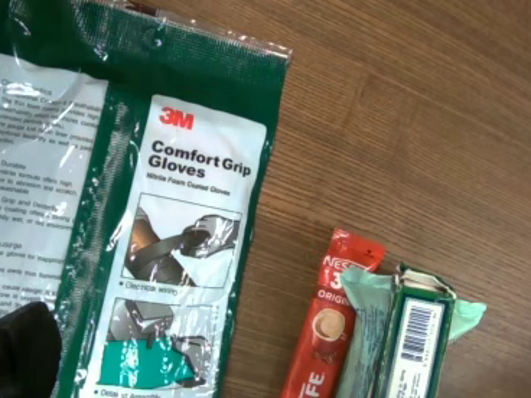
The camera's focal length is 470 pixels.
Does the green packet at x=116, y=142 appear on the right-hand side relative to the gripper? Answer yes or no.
No
